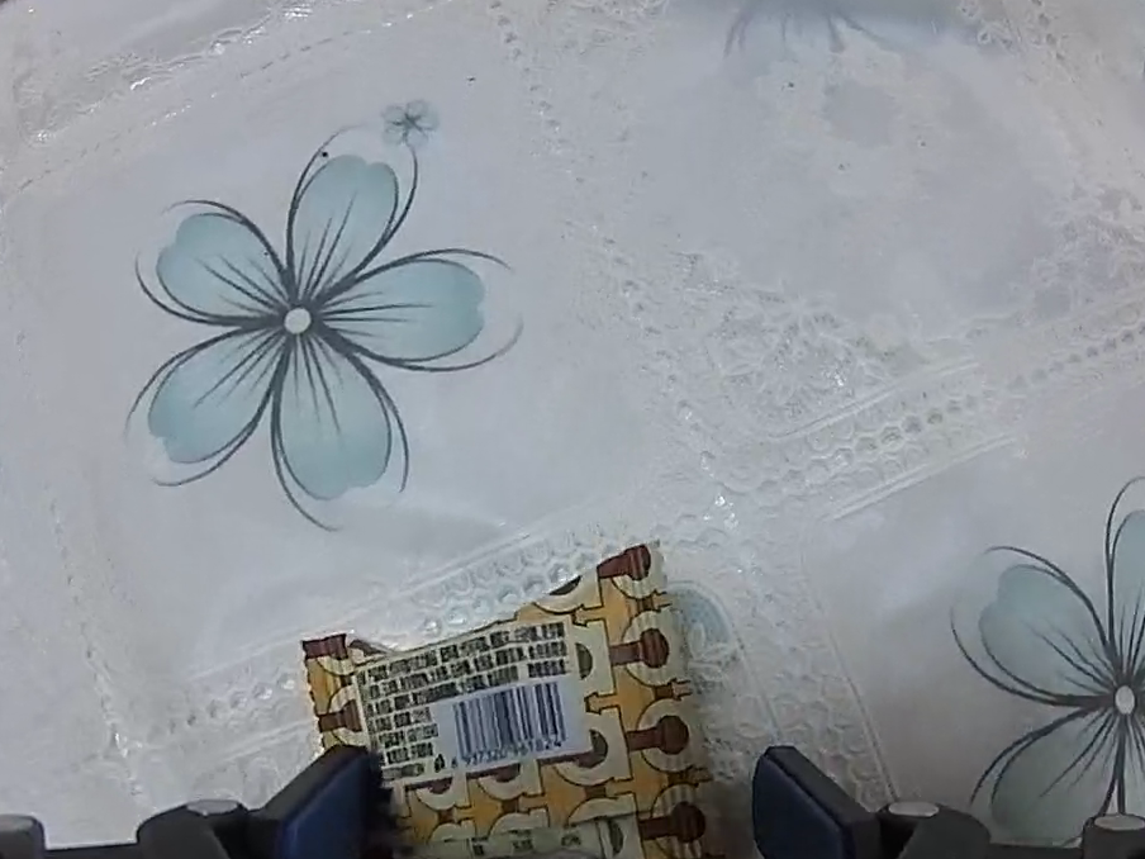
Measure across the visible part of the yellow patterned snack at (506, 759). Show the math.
Actual span ≈ 5.3 cm
Opposite edges: (386, 790), (697, 710)
Span in the image = sqrt((697 - 386)^2 + (790 - 710)^2) = 321 px
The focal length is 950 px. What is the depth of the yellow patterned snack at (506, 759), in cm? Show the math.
Distance from the camera = focal length * actual span / span in the image = 950 * 5.3 / 321 = 15.7 cm
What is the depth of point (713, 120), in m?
0.19
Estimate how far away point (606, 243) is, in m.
0.18
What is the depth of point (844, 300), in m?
0.18
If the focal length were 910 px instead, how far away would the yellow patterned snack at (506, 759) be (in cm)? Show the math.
Distance from the camera = focal length * actual span / span in the image = 910 * 5.3 / 321 = 15.0 cm
